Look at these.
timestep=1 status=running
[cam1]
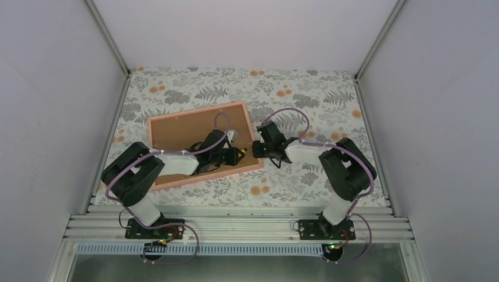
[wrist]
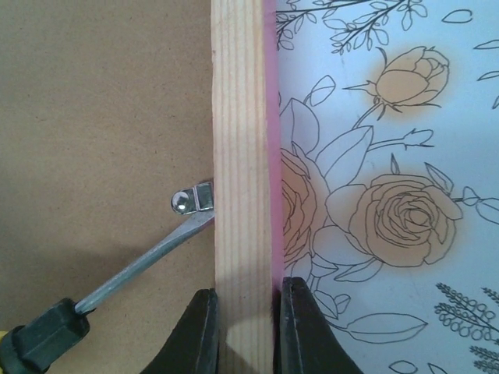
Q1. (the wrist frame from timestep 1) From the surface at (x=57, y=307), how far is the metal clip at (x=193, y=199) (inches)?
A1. about 1.9 in

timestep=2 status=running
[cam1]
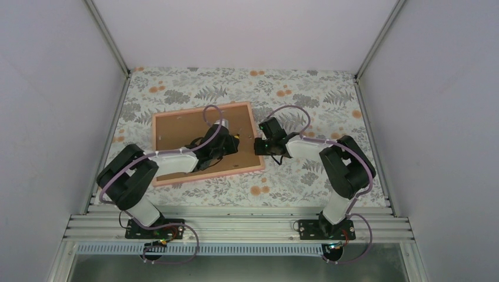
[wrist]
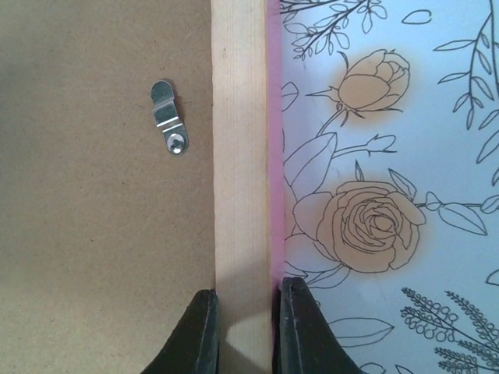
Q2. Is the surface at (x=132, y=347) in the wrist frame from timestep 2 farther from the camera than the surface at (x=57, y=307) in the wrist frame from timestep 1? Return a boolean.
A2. true

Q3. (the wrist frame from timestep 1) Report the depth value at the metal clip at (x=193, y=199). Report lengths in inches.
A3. about 4.0 in

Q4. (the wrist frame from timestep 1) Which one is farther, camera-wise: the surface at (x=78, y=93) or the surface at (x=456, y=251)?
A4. the surface at (x=78, y=93)

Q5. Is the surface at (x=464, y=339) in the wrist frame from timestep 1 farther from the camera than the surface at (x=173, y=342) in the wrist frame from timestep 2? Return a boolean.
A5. true

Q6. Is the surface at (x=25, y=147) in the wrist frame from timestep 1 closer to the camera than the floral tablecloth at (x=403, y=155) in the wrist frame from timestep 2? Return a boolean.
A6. false

